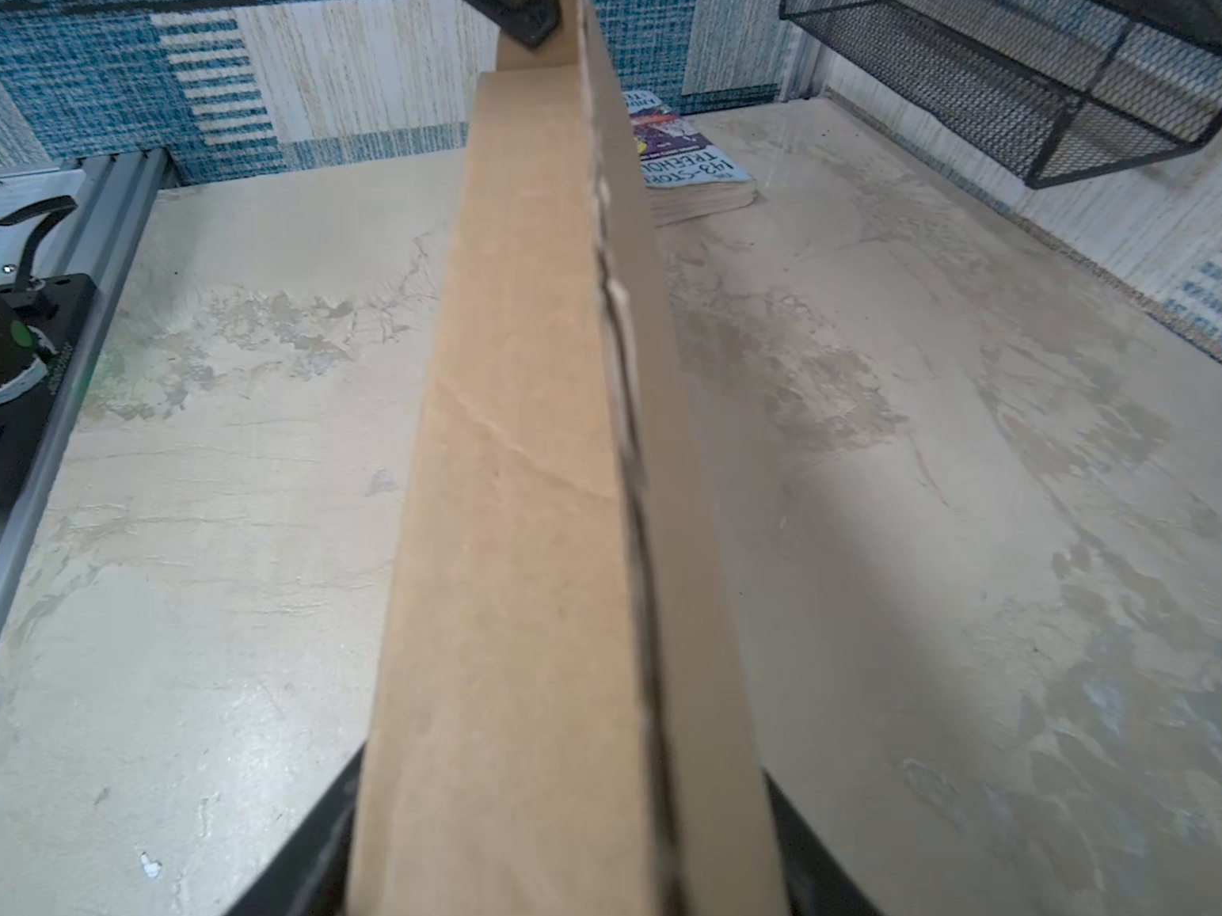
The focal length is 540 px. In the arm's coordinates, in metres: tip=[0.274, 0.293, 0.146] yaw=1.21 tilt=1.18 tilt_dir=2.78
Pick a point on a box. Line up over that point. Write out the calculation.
Box: at (524, 477)
Spot straight below the gripper: (542, 854)
Error right in the image ≈ -0.004 m
Error up in the image ≈ 0.031 m
Image right, in the arm's axes = (cos(yaw), sin(yaw)) = (cos(1.21), sin(1.21)) = (0.353, 0.936)
Image up, in the arm's axes = (-sin(yaw), cos(yaw)) = (-0.936, 0.353)
Move = error right × image right + error up × image up = -0.004 × (0.353, 0.936) + 0.031 × (-0.936, 0.353) = (-0.030, 0.007) m
New position = tip + move = (0.274, 0.293) + (-0.030, 0.007) = (0.244, 0.300) m
Length of the move = √((-0.030)² + 0.007²) = 0.031 m
Lined up already (within 0.02 m)? 0.031 ≥ 0.02, so no
